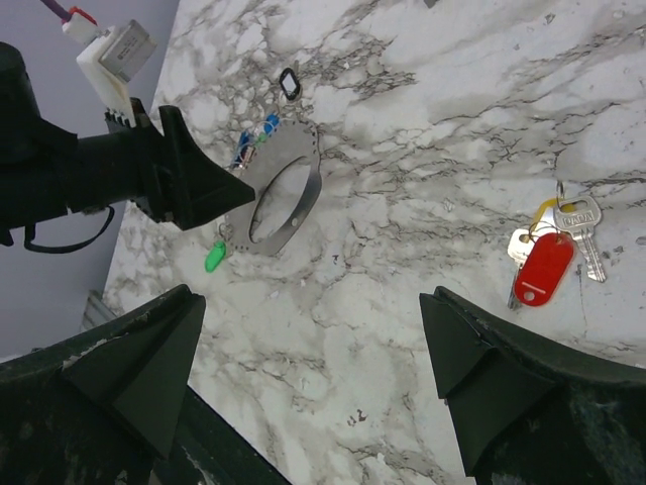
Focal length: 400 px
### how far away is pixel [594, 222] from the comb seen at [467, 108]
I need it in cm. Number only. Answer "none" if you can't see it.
none

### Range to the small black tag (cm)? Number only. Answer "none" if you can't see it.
45.1

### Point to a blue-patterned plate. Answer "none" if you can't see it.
none

